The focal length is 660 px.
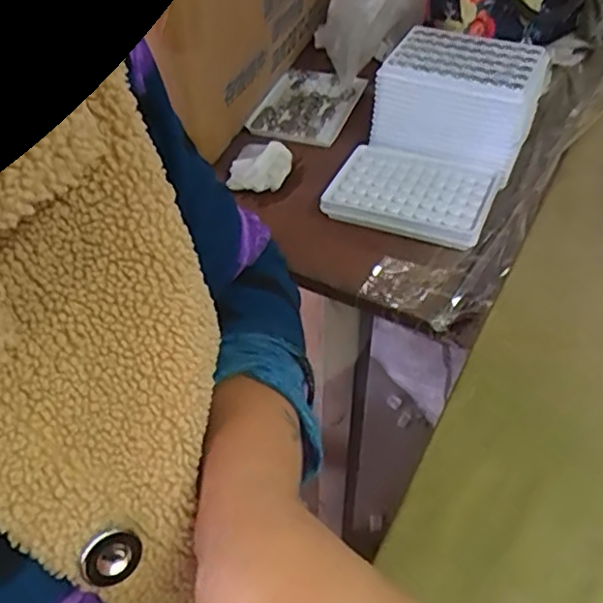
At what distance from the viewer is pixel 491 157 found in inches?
21.51

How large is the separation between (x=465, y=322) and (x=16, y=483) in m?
0.33

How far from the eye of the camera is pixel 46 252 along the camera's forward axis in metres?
0.24

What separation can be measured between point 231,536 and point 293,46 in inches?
23.80

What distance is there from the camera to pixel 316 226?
0.55 metres

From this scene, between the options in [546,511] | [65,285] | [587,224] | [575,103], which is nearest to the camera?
[65,285]

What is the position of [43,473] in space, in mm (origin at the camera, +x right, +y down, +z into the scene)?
(-96, 64, 242)

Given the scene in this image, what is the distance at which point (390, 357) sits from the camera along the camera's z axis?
1154mm

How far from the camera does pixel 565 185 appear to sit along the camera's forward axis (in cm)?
50.7

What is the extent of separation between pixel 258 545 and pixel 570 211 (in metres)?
0.37

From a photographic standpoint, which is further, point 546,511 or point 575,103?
point 575,103

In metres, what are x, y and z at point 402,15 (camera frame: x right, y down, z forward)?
(0.107, -0.305, 0.702)

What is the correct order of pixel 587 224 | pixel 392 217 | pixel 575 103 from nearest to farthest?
pixel 587 224
pixel 392 217
pixel 575 103

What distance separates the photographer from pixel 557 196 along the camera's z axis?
0.50m

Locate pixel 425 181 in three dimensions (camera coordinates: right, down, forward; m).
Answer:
(0.104, -0.101, 0.551)

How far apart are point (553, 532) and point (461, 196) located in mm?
290

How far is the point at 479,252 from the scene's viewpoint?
50.9 cm

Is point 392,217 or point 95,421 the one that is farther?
point 392,217

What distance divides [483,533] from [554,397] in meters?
0.10

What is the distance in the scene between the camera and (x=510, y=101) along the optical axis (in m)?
0.53

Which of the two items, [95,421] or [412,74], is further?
[412,74]

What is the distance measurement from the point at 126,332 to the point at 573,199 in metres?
0.37

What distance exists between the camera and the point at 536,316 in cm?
41.2
